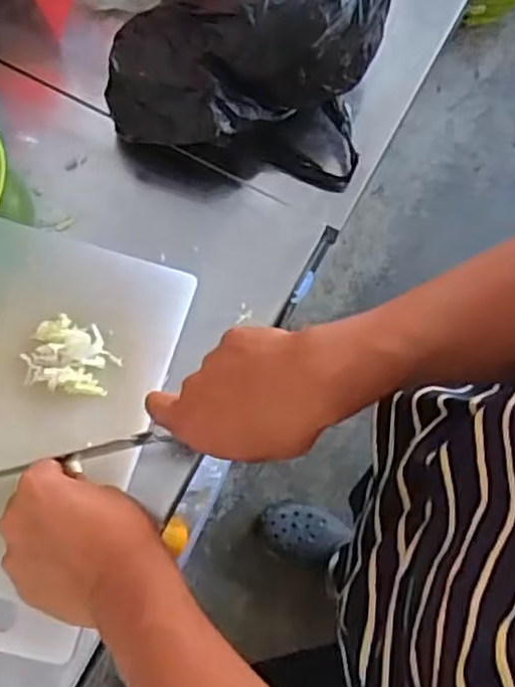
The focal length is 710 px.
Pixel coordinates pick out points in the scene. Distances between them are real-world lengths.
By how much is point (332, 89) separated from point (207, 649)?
431 mm

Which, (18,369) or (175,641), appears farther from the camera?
(18,369)

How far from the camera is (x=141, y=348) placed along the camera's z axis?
584 millimetres

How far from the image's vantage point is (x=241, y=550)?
50.91 inches

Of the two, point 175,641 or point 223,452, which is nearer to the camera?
point 175,641

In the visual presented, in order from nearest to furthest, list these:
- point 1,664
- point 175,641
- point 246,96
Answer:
point 175,641 < point 1,664 < point 246,96

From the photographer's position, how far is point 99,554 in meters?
0.437

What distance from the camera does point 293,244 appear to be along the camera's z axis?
62.9 centimetres

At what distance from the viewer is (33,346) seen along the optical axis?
0.572m

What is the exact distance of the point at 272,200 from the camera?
0.634 metres

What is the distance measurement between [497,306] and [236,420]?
0.168m

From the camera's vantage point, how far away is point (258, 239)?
0.624 metres

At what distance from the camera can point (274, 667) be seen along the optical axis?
88.3 cm

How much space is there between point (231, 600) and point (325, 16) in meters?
0.971

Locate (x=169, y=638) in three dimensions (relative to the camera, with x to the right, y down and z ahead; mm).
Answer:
(-46, 147, 387)

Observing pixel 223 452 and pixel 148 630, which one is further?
pixel 223 452

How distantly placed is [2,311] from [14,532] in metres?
0.207

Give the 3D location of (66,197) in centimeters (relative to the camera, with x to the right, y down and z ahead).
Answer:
(-17.3, -13.2, 61.8)

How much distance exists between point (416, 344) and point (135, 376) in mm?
248

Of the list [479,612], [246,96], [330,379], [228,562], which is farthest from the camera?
[228,562]

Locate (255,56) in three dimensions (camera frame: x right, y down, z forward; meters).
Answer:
(-0.001, -0.236, 0.554)

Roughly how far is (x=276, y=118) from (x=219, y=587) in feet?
2.870

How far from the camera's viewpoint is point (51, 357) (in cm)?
56.8
